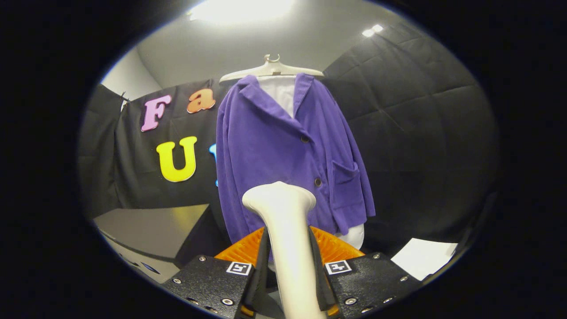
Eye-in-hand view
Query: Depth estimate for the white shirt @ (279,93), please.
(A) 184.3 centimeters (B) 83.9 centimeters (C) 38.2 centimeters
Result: (C) 38.2 centimeters
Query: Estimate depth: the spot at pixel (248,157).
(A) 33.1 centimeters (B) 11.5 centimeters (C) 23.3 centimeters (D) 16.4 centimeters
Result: (A) 33.1 centimeters
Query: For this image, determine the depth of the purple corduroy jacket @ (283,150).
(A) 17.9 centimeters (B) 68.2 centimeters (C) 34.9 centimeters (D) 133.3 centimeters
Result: (C) 34.9 centimeters
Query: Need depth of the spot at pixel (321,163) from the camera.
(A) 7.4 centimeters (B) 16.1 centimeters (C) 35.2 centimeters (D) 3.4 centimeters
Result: (C) 35.2 centimeters
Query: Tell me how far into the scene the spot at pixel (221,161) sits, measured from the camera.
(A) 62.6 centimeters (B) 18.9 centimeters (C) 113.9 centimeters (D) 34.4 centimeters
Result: (D) 34.4 centimeters
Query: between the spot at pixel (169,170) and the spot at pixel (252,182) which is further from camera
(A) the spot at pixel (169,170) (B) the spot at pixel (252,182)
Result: (A) the spot at pixel (169,170)
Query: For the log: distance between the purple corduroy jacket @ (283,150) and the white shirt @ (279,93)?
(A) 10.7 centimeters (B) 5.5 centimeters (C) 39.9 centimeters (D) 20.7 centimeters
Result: (D) 20.7 centimeters
